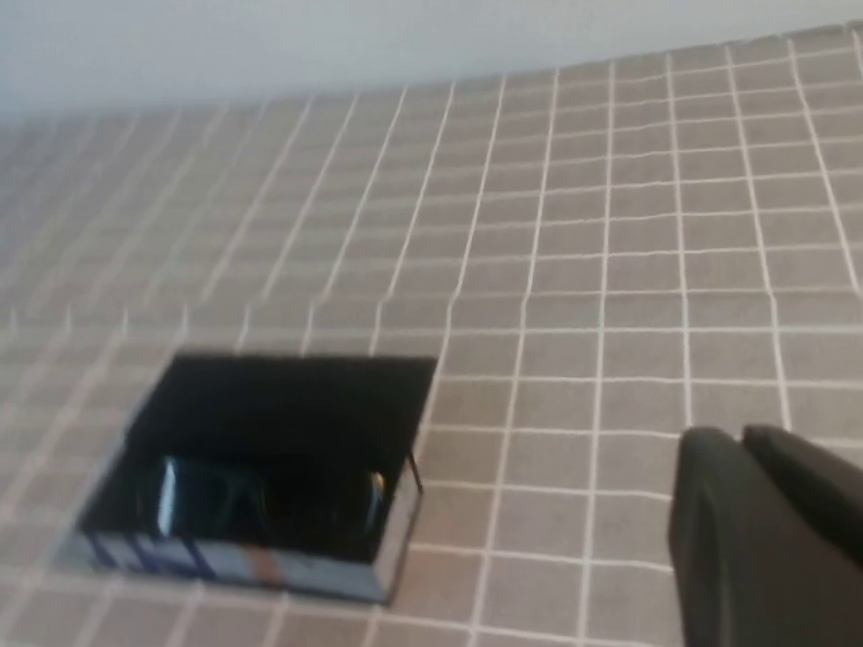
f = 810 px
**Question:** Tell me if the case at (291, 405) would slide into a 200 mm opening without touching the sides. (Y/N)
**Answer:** Y.

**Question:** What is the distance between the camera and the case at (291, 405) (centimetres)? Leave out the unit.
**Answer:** 44.3

